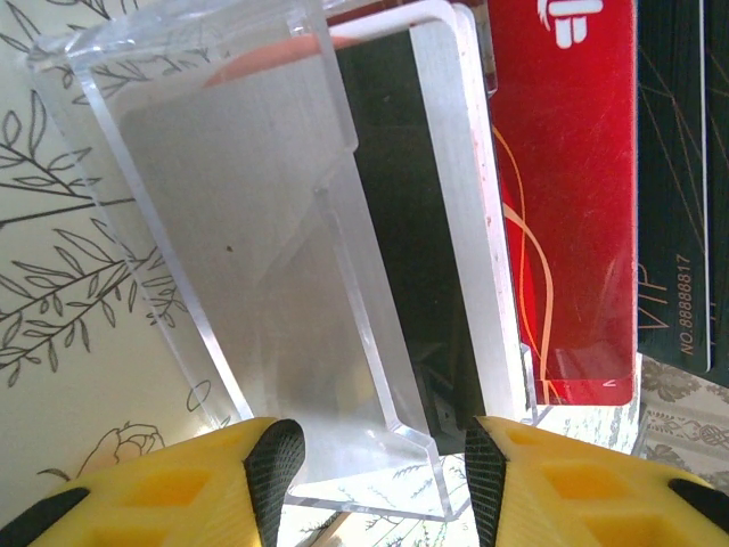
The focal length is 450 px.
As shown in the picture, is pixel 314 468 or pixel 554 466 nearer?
pixel 554 466

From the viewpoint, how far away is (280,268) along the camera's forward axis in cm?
7.8

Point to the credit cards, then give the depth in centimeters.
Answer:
(564, 205), 8.4 centimeters

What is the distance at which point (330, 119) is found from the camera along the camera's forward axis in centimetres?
6.6

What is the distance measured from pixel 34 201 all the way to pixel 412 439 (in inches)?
3.24

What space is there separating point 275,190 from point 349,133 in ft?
0.05

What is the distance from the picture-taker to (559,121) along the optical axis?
0.08 meters

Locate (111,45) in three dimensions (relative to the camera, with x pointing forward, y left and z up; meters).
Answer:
(0.074, 0.044, 0.039)

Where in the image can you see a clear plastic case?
(228,228)

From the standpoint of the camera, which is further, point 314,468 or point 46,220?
point 314,468

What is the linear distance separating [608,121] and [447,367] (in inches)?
2.07

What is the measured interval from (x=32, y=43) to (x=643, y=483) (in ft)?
0.37

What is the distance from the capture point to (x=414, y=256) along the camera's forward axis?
0.247 ft

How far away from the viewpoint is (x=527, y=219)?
87 millimetres

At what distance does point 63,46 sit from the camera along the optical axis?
2.82 inches

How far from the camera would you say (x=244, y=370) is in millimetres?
91

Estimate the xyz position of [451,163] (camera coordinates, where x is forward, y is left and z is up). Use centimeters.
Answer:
(7.1, -1.3, 1.8)

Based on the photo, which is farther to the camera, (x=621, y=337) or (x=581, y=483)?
(x=621, y=337)

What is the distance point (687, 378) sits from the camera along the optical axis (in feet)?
1.87
